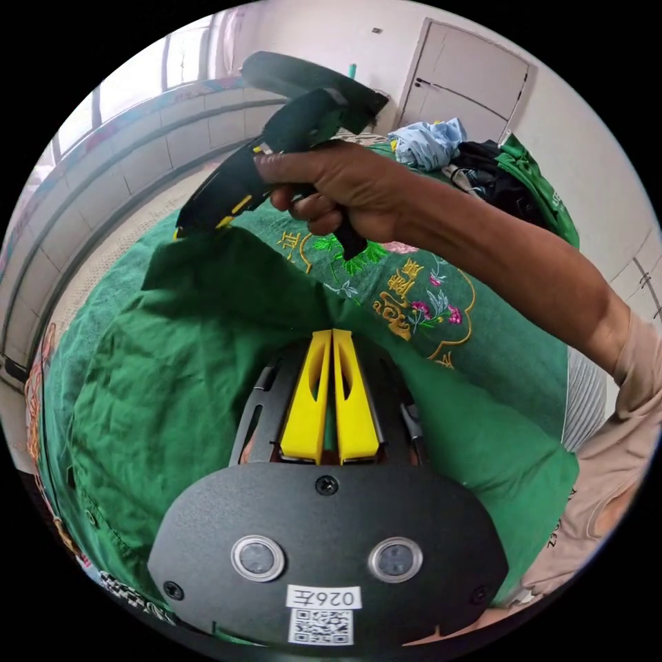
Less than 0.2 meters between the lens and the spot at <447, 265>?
Nope
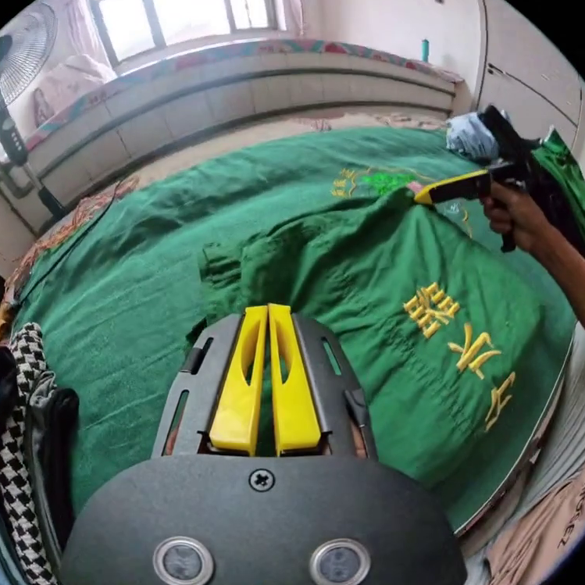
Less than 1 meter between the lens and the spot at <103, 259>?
Yep
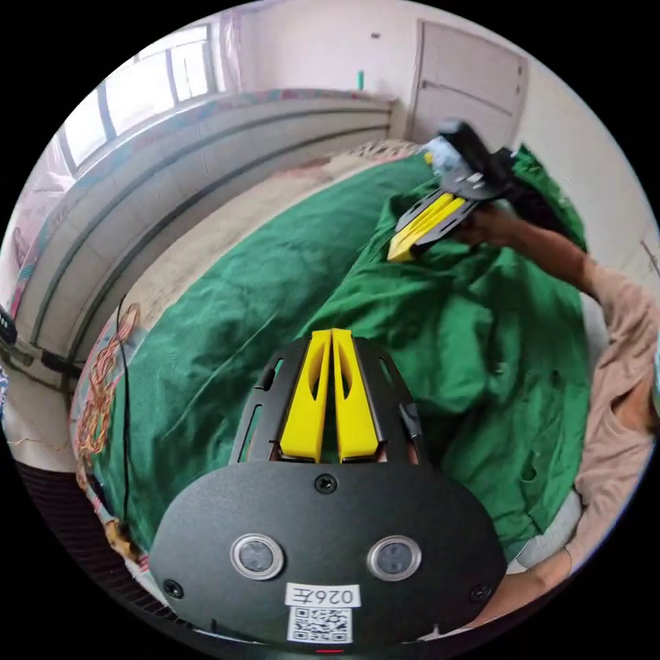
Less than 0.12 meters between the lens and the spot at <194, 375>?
Nope
